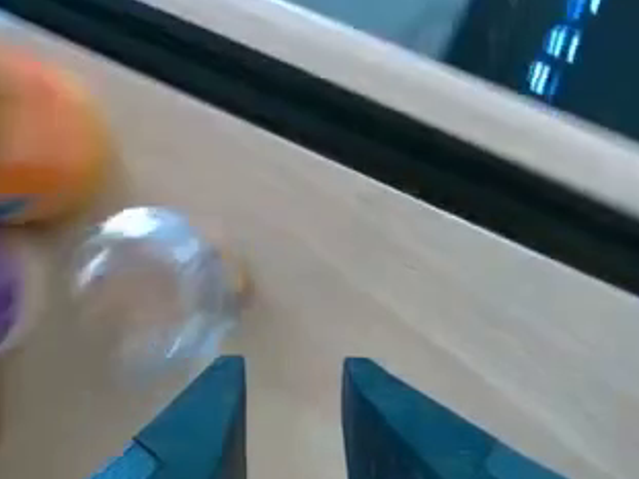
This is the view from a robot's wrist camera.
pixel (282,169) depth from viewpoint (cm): 20.1
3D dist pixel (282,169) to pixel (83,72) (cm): 6.9
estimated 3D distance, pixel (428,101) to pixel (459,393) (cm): 9.1
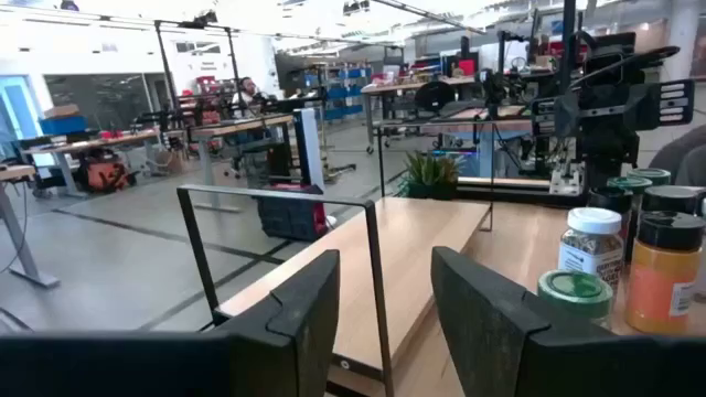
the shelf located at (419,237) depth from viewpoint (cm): 48.4
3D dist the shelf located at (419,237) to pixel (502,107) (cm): 231.7
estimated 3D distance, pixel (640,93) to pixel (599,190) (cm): 14.3
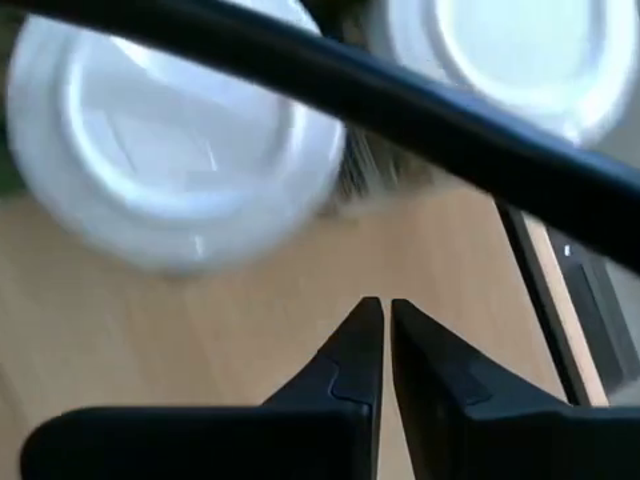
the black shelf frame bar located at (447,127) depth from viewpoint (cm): 4.2
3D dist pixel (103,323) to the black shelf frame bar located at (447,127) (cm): 15.6
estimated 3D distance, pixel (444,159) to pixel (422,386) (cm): 4.7
